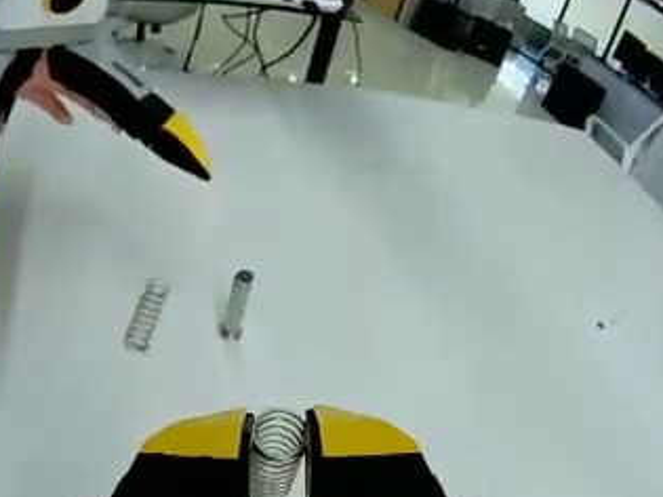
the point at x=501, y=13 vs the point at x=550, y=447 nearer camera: The point at x=550, y=447.
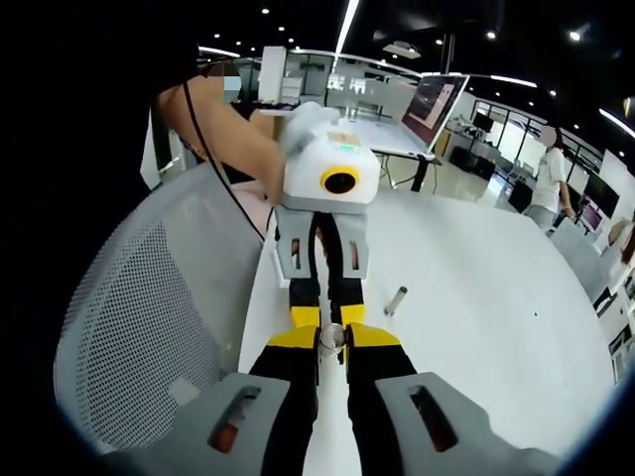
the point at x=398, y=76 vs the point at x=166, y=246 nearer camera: The point at x=166, y=246.
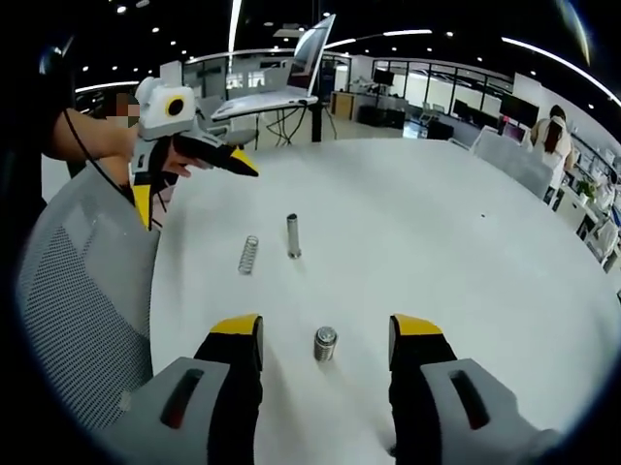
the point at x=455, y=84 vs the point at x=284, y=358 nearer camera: The point at x=284, y=358.
